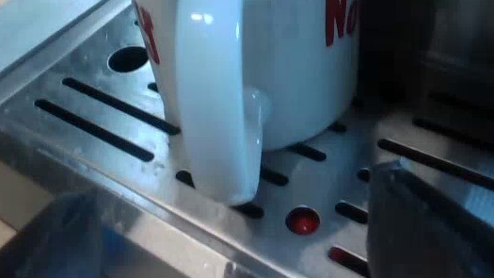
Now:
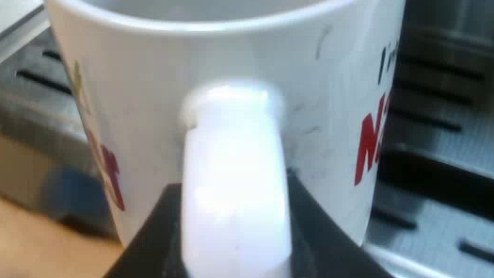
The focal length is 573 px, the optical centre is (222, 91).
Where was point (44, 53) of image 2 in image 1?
[64, 81]
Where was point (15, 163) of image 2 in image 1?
[29, 200]
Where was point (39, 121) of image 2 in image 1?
[53, 158]
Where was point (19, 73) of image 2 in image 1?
[37, 104]
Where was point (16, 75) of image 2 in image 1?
[34, 106]
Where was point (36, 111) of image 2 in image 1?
[51, 147]
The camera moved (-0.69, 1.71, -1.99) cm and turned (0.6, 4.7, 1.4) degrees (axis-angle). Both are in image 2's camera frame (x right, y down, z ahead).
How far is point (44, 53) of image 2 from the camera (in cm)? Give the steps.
Same point in image 1: (64, 81)
Lens distortion: small
With the camera's turn undone = (64, 81) rotated by (-0.6, -4.7, -1.4) degrees = (12, 91)
Shift in y = 91 - 53 = 38 px
Pixels from centre = 91 - 91 = 0 px
Depth = (focal length × move down - pixels from centre × move ahead) / shift = (573 × 1.71 - 0 × (-1.99)) / 38 = (979.83 - 0) / 38 = 979.83 / 38 = 25.8 cm
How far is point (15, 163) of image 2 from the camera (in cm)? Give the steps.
Same point in image 1: (29, 200)
Lens distortion: small
With the camera's turn undone = (29, 200) rotated by (-0.6, -4.7, -1.4) degrees = (-22, 215)
Shift in y = 215 - 163 = 52 px
Pixels from centre = 215 - 91 = 124 px
Depth = (focal length × move down - pixels from centre × move ahead) / shift = (573 × 1.71 - 124 × (-1.99)) / 52 = (979.83 - (-246.76)) / 52 = 1226.59 / 52 = 23.6 cm
